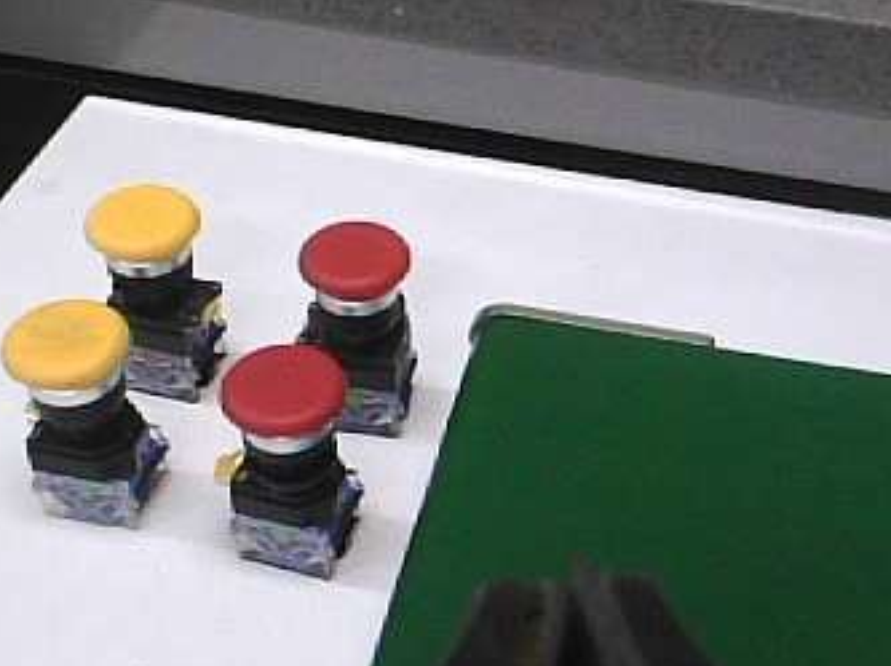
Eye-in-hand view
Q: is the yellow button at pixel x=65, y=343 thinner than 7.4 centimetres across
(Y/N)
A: Y.
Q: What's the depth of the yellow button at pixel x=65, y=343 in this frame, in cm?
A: 40.7 centimetres.
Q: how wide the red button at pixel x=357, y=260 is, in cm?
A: 3.7 centimetres.
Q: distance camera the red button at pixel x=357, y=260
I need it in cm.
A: 44.5 centimetres.
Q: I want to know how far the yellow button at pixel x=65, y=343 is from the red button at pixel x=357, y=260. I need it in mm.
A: 96 millimetres.
